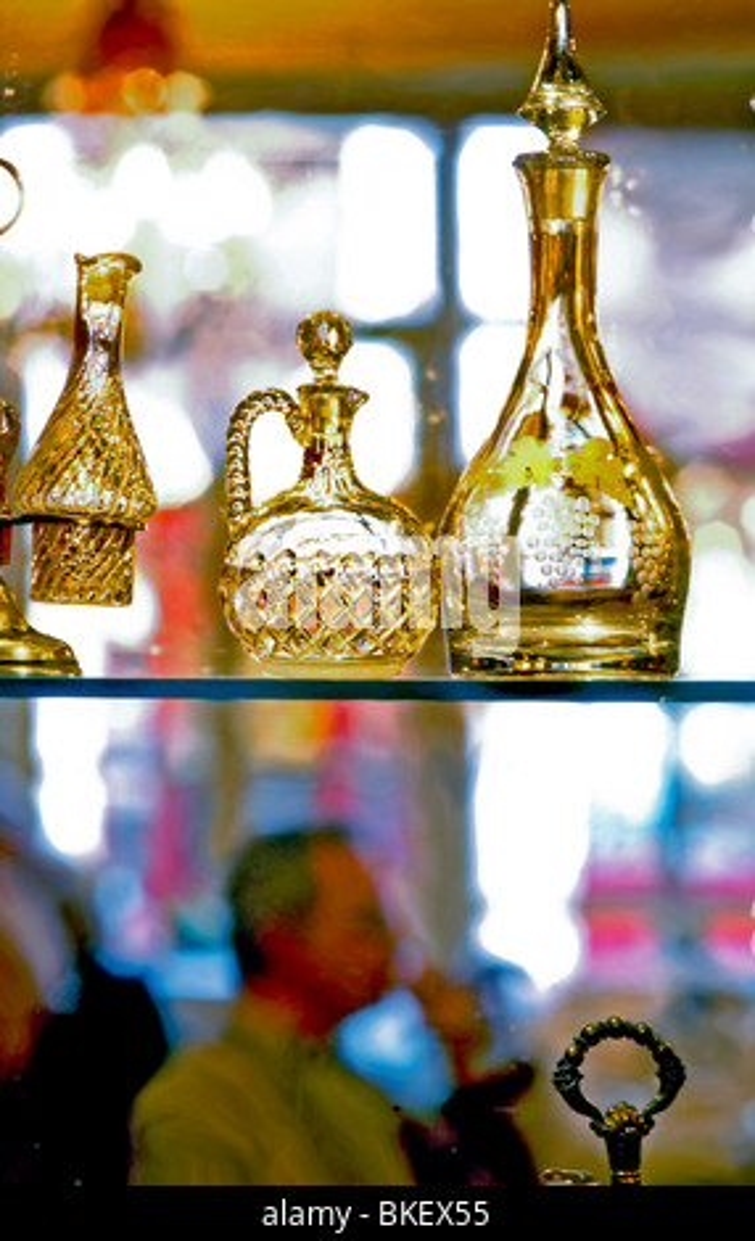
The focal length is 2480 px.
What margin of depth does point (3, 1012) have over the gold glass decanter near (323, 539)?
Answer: around 0.20 m
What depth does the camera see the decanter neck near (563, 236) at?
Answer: around 1.29 m
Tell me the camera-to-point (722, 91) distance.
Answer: around 1.47 m
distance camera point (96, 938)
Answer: around 1.45 m
